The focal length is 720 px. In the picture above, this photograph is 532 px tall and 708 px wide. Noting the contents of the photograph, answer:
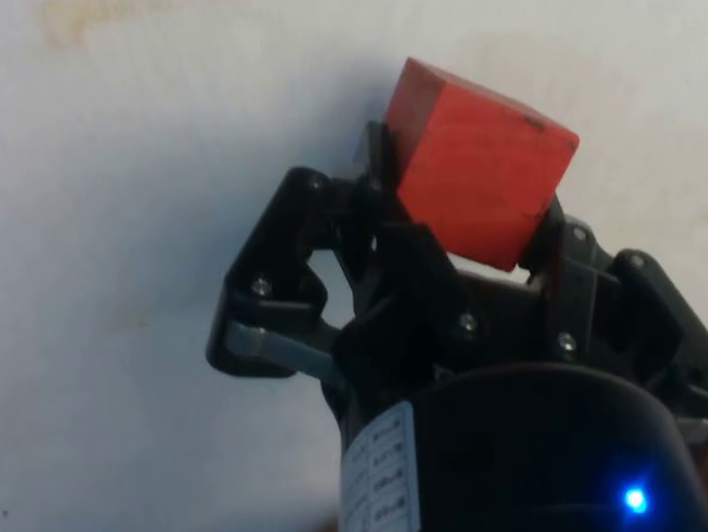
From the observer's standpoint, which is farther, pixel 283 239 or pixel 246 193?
pixel 246 193

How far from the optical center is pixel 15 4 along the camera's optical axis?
0.848ft

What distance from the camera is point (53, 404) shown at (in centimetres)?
32.3

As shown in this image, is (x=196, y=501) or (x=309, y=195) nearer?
(x=309, y=195)

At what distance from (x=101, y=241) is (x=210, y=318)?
0.06 meters

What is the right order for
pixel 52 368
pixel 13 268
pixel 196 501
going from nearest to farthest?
pixel 13 268
pixel 52 368
pixel 196 501

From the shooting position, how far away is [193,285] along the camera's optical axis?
0.31 metres

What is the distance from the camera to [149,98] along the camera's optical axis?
0.28 m

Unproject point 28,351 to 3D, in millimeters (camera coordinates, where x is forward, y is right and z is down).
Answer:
(310, -138, 37)

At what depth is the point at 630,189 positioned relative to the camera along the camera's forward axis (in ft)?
1.09

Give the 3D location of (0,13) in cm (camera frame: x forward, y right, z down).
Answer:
(25.9, -12.5, -8.9)

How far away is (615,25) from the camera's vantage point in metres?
0.30

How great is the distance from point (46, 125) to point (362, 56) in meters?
0.12

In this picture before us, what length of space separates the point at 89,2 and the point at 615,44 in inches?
8.22

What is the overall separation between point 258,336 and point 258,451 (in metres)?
0.21

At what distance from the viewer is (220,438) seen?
346 millimetres

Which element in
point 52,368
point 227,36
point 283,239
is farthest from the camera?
point 52,368

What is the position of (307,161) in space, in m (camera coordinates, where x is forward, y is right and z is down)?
(0.300, -0.019, -0.044)

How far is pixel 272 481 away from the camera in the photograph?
36.2cm

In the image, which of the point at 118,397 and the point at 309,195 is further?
the point at 118,397

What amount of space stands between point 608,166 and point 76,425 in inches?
10.54

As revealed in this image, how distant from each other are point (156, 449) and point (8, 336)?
0.279ft

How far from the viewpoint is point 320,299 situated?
168 mm
